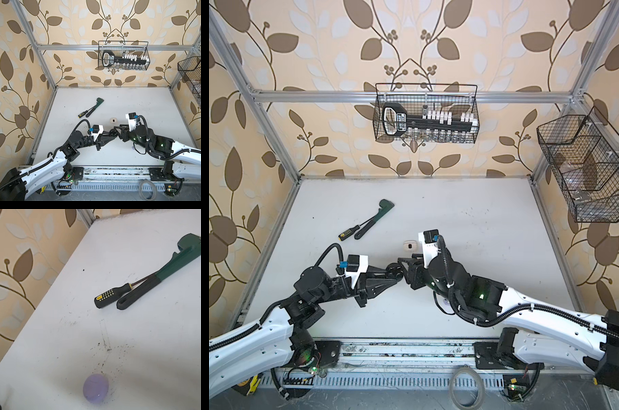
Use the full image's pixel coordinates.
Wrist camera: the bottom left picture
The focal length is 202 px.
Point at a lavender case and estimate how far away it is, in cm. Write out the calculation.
Position in the image: (96, 388)
Opposite edges: (83, 384), (107, 391)
Size in the image = √((107 − 83)² + (391 − 384)²) = 25 px
Real size ≈ 4.7 cm
Distance from the camera = focal length × real size ÷ size in the image = 202 × 4.7 ÷ 25 = 38.0 cm
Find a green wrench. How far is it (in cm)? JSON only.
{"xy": [165, 274], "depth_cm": 43.5}
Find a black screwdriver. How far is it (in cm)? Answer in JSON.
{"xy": [110, 295], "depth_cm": 47.1}
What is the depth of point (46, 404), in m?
0.429
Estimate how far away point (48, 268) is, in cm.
75.6
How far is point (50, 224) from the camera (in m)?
0.728
